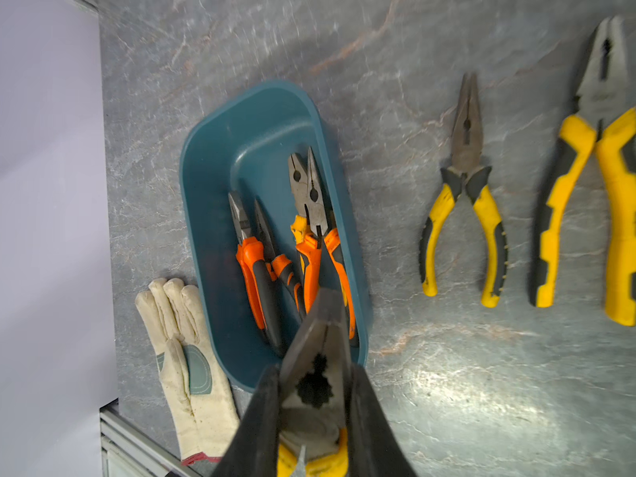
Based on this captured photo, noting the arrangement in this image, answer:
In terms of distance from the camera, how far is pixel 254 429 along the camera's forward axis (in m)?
0.067

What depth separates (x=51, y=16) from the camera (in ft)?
1.302

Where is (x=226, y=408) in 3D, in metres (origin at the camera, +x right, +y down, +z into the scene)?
(-0.121, 0.208, 0.353)

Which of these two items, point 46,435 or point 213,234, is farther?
point 46,435

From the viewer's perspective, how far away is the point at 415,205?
0.774 ft

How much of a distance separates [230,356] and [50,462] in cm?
51.5

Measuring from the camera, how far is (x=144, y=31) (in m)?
0.379

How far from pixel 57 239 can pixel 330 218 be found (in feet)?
1.588

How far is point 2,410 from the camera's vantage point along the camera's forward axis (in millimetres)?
414

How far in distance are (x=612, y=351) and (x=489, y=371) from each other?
0.246ft

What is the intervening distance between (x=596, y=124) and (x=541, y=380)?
17.0 cm

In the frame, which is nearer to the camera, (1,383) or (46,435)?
(1,383)

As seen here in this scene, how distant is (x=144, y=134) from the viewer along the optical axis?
397mm

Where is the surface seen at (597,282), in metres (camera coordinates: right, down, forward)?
(0.190, 0.028, 0.190)

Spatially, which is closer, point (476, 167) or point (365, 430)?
point (365, 430)

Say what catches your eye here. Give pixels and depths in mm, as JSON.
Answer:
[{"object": "pale work glove", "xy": [181, 342], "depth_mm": 382}, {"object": "dark teal storage box", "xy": [210, 165], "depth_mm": 287}]

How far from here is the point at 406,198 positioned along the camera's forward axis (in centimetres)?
23.9

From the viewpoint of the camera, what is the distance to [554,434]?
0.209m
